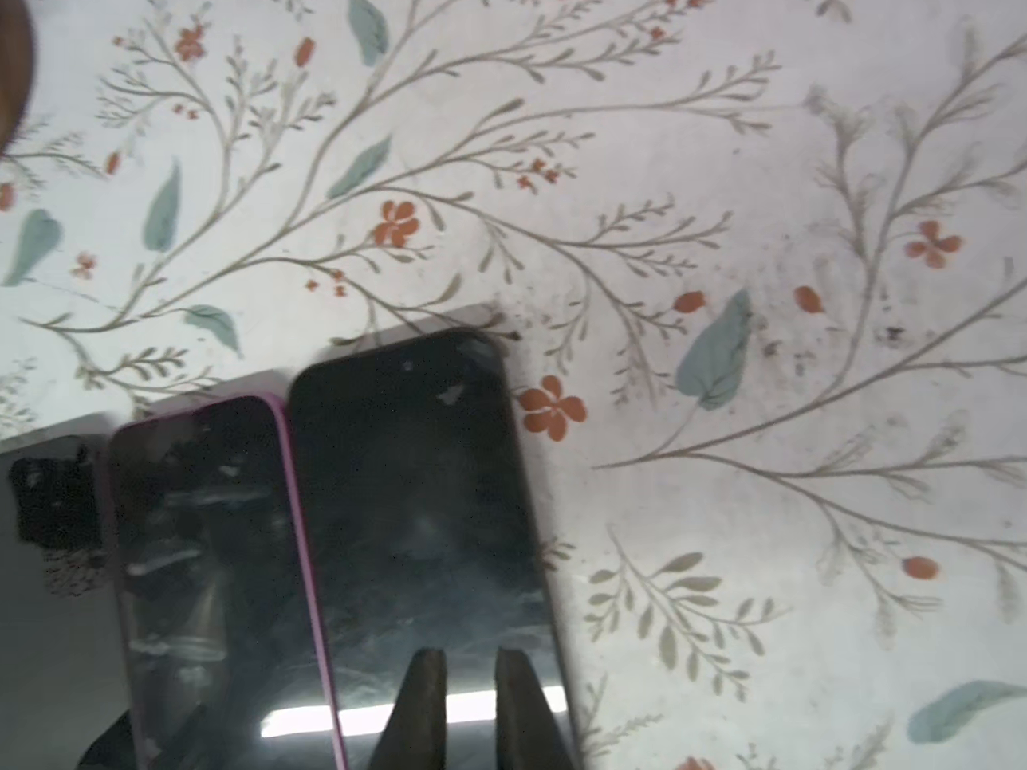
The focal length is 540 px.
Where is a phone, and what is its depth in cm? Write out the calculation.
Position in the image: (415, 500)
Endpoints: (323, 624), (544, 584)
Span in pixels = √((544 - 323)² + (624 - 584)²) = 225 px
Physical span ≈ 6.9 cm
Distance = focal length · physical span / span in pixels = 540 · 6.9 / 225 = 16.6 cm
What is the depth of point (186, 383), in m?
0.19
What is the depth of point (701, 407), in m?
0.15
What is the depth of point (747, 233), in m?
0.15
